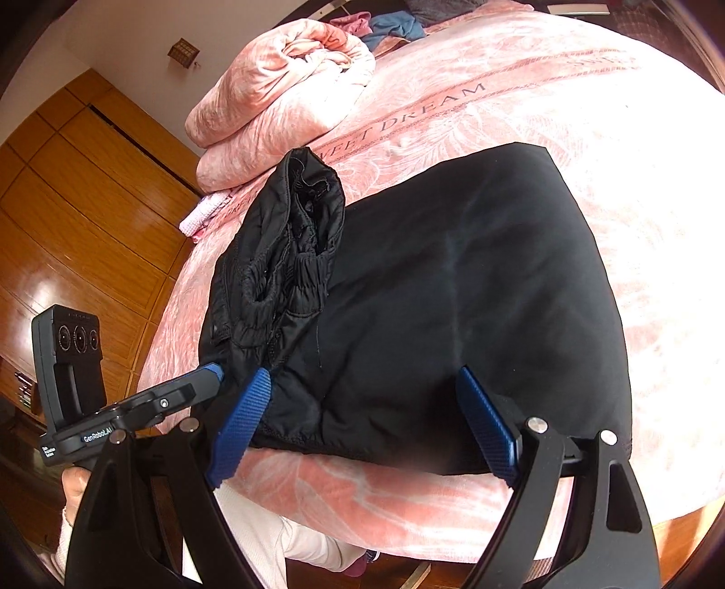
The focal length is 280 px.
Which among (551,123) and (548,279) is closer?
(548,279)

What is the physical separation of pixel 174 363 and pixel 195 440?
0.593 metres

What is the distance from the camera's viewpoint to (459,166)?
0.171 meters

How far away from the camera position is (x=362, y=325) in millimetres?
171

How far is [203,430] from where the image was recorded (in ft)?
0.220

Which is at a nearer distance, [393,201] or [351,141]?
[393,201]

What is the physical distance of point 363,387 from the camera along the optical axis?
6.09 inches

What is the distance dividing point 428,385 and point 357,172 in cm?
35.2

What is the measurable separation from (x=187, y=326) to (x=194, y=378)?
480mm

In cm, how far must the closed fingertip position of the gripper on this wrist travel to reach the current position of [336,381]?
4.8

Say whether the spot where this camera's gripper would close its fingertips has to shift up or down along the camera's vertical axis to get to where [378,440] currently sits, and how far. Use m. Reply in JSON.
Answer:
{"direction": "down", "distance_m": 0.043}

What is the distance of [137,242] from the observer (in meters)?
1.522

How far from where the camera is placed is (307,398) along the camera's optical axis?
0.184 m

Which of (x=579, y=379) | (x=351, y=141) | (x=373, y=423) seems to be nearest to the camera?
(x=579, y=379)

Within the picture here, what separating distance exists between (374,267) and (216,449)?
0.472 ft

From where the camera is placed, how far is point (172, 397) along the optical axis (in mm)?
134

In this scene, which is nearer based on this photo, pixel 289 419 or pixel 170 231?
pixel 289 419

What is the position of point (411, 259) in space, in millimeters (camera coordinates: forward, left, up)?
(166, -29, 23)

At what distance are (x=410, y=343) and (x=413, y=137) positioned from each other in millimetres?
335

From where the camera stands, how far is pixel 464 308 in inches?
5.31

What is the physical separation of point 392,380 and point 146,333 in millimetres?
2072

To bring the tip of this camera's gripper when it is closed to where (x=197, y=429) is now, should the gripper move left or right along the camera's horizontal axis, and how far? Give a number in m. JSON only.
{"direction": "left", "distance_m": 0.052}

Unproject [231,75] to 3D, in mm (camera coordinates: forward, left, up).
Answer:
(521, 370, 617)

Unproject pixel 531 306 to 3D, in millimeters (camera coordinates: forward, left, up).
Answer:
(115, -80, -5)

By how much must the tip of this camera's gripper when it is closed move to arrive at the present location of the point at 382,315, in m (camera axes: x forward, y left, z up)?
(0.035, -0.010, 0.026)

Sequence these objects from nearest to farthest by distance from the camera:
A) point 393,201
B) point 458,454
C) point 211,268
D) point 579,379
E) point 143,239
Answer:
point 579,379
point 458,454
point 393,201
point 211,268
point 143,239

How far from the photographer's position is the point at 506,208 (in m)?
0.140
